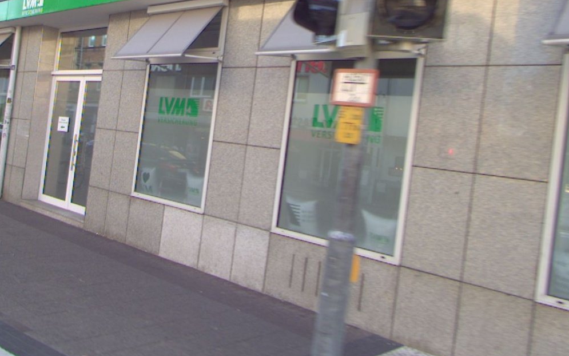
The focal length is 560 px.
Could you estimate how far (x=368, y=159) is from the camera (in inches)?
130

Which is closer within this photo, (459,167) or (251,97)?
(459,167)

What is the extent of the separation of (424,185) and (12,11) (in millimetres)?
8045

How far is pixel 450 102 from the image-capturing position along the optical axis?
16.9ft

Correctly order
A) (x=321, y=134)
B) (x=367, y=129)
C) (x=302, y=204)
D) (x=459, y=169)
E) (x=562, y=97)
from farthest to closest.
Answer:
(x=302, y=204) > (x=321, y=134) > (x=459, y=169) > (x=562, y=97) > (x=367, y=129)

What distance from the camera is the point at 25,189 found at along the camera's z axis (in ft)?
31.9

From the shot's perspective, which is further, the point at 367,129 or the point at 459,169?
the point at 459,169

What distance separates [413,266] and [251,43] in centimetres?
299

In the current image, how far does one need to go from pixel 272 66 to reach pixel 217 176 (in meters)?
1.41

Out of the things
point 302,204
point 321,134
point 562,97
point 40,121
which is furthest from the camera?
point 40,121

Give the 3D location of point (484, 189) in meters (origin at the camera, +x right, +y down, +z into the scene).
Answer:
(1.58, 0.08, 4.96)

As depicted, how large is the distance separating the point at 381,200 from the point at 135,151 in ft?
12.4

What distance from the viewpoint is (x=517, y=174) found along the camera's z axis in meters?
4.82

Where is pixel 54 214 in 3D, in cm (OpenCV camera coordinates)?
(-384, 61, 899)

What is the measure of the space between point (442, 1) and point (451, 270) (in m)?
2.69

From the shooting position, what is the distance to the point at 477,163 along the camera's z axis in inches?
196

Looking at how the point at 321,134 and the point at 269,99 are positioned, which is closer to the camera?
the point at 321,134

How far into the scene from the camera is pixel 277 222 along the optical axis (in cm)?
619

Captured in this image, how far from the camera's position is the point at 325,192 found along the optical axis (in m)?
6.09

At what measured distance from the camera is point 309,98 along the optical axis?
6.39 meters

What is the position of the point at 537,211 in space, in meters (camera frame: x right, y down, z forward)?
(1.89, 0.24, 4.74)

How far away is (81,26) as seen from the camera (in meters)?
9.32

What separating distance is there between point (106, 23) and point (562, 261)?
7.17 m
